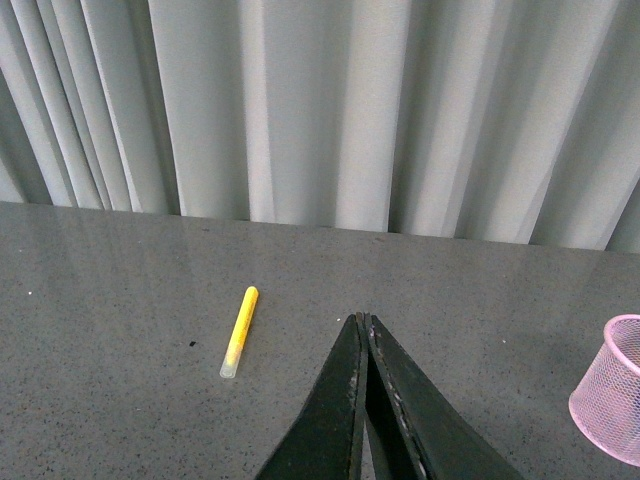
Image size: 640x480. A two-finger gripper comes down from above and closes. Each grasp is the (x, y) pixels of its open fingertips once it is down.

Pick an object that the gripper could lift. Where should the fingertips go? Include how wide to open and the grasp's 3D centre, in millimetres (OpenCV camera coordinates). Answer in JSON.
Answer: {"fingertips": [[228, 327], [258, 329]], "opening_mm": 34, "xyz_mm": [-87, 94, 452]}

